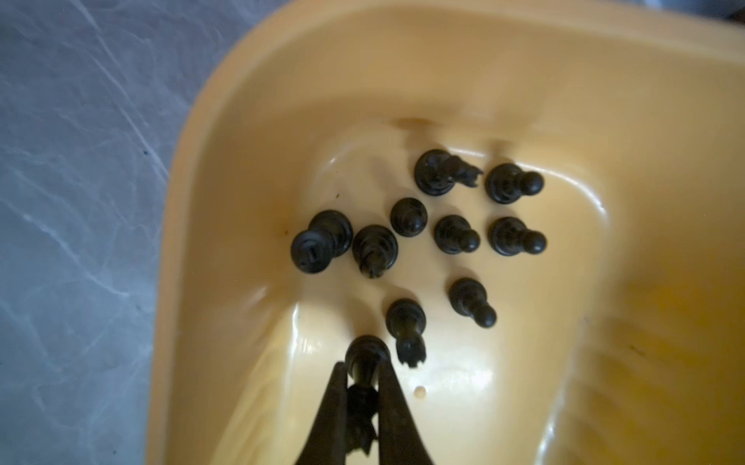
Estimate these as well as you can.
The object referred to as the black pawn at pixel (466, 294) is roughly 2.2 centimeters long.
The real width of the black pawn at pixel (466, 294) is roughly 1.5 centimeters.
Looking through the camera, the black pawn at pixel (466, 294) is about 11.0 centimeters away.
